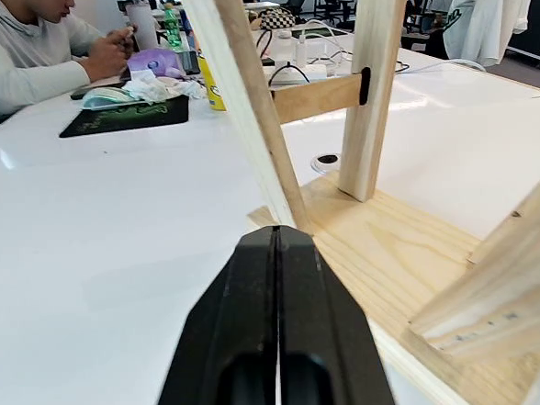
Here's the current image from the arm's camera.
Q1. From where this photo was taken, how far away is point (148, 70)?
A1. 0.703 meters

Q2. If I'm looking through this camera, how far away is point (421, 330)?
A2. 0.162 meters

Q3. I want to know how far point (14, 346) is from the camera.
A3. 0.209 meters

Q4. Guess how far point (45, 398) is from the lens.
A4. 0.179 meters

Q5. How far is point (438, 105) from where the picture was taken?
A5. 0.570 meters

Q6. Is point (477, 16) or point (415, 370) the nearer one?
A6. Point (415, 370)

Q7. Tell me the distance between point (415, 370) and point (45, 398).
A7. 0.242 meters

